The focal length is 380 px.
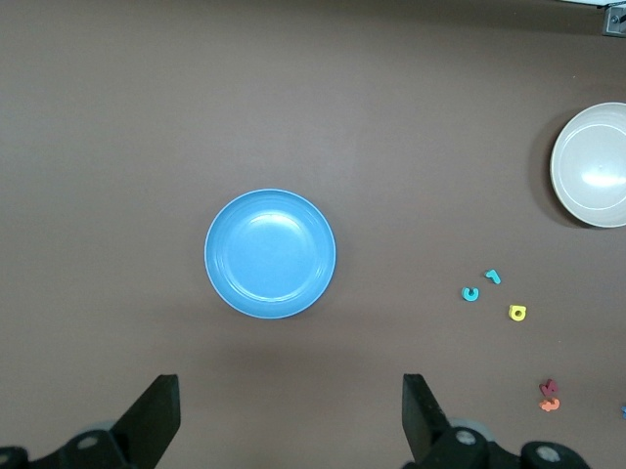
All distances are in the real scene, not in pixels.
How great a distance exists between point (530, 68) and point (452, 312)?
415mm

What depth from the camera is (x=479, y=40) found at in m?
0.60

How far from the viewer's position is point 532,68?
1.995ft

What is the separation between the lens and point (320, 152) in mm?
596

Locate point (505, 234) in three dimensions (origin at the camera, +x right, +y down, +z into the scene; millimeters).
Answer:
(309, -8, 617)

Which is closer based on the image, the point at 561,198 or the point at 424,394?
the point at 424,394

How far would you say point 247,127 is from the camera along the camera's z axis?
0.59m

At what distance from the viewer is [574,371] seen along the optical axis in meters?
0.64

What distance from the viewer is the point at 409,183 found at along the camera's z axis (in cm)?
60.5

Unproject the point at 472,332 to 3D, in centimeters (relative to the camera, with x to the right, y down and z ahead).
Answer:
(25.9, 15.5, 62.3)

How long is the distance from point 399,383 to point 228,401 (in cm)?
27.9

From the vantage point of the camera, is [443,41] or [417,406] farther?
[443,41]

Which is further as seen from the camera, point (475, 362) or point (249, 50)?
point (475, 362)

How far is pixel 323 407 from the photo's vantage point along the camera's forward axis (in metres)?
0.61

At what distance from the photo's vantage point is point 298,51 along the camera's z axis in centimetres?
58.6

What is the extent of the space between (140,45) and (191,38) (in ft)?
0.26

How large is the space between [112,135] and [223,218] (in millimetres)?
214
